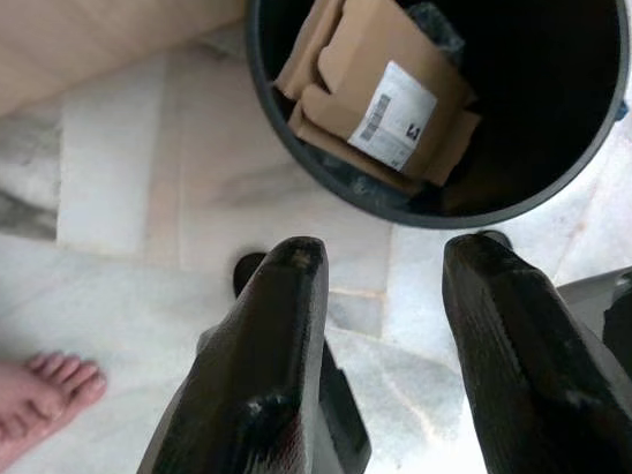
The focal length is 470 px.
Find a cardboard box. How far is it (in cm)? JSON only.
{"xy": [371, 83], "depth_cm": 45.4}
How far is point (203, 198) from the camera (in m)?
0.61
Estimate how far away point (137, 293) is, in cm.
59.4
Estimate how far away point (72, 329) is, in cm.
58.3
